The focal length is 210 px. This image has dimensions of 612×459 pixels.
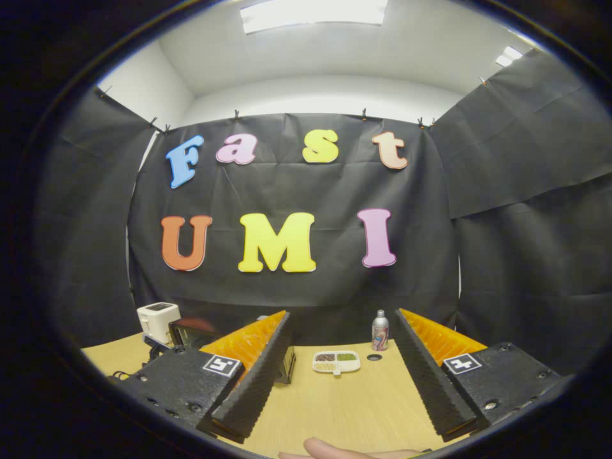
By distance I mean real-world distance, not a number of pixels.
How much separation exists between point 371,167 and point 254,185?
0.612 m

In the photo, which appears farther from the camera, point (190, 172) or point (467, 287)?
point (190, 172)

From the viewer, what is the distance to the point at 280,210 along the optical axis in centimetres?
97.6

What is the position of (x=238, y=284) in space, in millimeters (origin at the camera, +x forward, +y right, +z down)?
(899, -320, 282)

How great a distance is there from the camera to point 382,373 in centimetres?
45.4

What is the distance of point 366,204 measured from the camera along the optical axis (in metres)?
0.976

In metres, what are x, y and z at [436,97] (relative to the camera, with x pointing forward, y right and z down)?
(1.217, 1.110, -1.401)

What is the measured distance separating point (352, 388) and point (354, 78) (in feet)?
6.865

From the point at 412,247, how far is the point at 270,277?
71.1cm

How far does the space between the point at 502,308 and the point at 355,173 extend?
3.481 ft

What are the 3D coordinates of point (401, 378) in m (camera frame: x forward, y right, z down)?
(0.403, 0.258, 0.503)

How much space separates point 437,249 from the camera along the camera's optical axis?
90.7 cm

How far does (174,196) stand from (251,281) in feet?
2.247

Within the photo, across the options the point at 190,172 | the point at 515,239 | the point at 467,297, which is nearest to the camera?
the point at 515,239

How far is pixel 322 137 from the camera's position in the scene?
106.0cm

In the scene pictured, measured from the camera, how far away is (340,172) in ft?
3.345

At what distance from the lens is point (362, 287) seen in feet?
2.922

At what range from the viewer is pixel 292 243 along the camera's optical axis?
0.933 metres

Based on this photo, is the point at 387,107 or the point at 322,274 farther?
the point at 387,107

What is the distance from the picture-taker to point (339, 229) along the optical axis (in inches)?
37.24

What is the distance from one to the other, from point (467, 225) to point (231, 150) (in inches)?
53.04

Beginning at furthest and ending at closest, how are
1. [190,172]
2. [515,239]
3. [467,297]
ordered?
[190,172] > [467,297] > [515,239]

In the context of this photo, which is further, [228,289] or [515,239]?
[228,289]
